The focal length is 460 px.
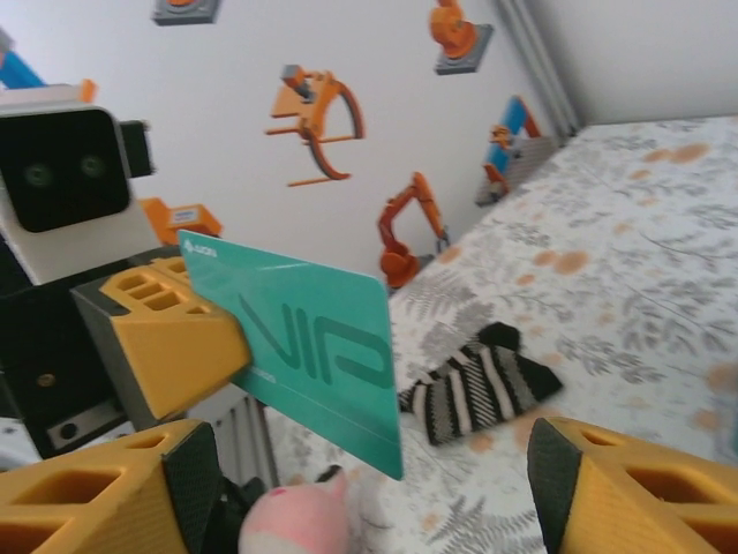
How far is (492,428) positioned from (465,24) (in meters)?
0.637

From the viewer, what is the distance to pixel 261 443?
24.79 inches

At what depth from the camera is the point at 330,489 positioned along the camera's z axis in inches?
15.95

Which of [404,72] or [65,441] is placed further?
[404,72]

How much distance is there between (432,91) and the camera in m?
0.748

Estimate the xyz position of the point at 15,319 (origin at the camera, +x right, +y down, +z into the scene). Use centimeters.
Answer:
(-12.5, 1.5, 15.8)

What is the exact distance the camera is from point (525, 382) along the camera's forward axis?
420mm

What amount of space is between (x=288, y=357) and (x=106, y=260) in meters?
0.110

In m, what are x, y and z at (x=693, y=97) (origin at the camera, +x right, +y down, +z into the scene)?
(0.467, -0.258, 0.650)

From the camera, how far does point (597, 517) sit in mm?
68

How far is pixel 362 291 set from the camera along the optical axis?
3.76 inches

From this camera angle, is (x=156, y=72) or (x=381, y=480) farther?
(x=156, y=72)

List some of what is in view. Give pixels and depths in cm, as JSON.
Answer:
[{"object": "credit card", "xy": [302, 346], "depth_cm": 11.8}, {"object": "striped sock", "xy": [479, 387], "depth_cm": 45.1}]

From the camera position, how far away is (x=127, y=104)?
615 mm

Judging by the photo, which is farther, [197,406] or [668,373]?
[197,406]

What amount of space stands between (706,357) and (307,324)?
1.199 ft

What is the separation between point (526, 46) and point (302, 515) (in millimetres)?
775

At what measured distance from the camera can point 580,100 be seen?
2.710 ft
